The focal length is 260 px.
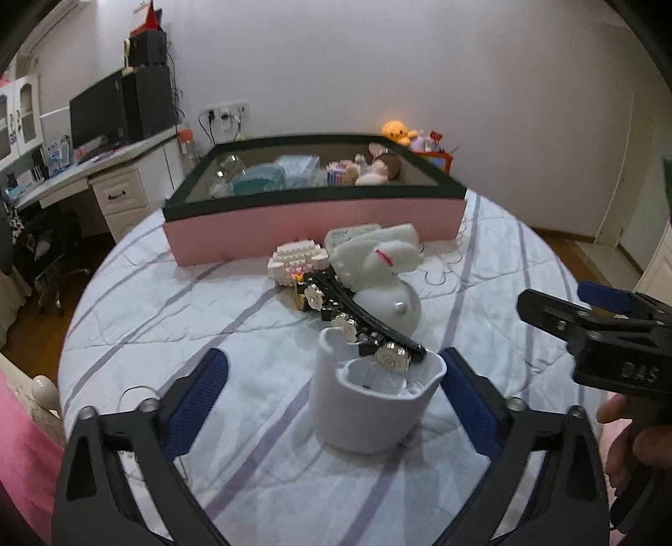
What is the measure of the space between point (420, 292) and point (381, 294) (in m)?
0.069

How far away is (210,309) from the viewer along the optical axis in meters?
0.172

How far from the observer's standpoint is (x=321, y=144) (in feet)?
1.238

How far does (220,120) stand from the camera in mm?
1105

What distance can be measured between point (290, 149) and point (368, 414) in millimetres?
389

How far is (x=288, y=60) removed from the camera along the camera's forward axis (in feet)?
3.096

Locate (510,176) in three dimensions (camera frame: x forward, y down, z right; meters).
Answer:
(1.389, -0.702, 1.271)

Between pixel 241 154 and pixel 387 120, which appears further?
pixel 387 120

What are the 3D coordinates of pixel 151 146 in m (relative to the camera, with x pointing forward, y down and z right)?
(0.823, -0.565, -0.774)

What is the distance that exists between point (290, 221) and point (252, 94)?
1.278m

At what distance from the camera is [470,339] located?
0.513ft

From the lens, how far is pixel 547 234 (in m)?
1.709

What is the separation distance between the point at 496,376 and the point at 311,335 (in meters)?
0.125

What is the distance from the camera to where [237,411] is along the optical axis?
118 millimetres

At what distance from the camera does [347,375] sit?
9.9 cm

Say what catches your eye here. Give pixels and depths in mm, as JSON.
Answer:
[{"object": "pink storage box", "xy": [315, 223], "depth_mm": 212}, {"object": "white cup-shaped holder", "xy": [370, 408], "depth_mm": 86}, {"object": "black studded hair clip", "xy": [361, 319], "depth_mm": 125}]

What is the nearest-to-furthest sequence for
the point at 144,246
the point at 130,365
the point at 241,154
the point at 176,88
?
the point at 130,365 → the point at 144,246 → the point at 241,154 → the point at 176,88

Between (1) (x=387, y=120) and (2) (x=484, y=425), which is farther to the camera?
(1) (x=387, y=120)
